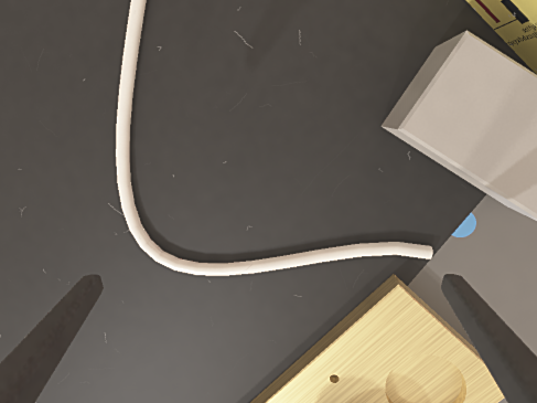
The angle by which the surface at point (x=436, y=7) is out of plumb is 90 deg.
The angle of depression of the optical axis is 74 deg.
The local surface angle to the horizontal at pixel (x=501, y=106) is 0 deg.
